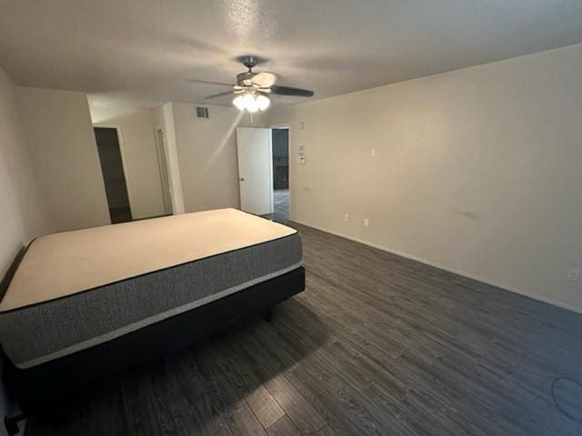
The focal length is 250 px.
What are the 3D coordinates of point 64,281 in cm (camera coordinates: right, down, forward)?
(-137, 38, 151)

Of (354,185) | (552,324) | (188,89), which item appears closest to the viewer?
(552,324)

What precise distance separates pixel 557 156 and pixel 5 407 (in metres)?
4.47

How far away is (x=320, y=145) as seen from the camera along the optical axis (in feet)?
15.4

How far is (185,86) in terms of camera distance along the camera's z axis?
11.4 feet

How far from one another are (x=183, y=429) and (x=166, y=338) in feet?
1.68

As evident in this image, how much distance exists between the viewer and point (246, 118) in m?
5.48

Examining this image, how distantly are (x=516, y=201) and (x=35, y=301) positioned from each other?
4003mm

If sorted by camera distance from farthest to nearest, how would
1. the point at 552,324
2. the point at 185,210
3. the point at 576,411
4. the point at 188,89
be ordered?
1. the point at 185,210
2. the point at 188,89
3. the point at 552,324
4. the point at 576,411

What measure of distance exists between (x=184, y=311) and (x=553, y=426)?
91.1 inches

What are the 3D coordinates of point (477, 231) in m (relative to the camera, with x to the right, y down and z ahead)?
(2.22, 0.16, 2.97)

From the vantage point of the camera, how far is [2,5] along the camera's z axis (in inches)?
57.9

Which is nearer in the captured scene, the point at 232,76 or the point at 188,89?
the point at 232,76

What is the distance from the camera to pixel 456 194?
3.08 metres

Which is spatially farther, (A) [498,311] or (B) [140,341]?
(A) [498,311]

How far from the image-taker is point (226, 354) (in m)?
1.96

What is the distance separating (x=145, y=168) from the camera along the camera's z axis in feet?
19.1

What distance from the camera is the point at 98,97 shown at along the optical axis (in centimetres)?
402

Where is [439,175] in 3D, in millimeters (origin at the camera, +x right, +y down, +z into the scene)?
(1898, -540, 3195)

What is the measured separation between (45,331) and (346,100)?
4.35m

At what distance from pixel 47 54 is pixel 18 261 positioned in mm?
1824

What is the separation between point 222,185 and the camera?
5414 mm

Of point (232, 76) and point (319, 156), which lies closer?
point (232, 76)
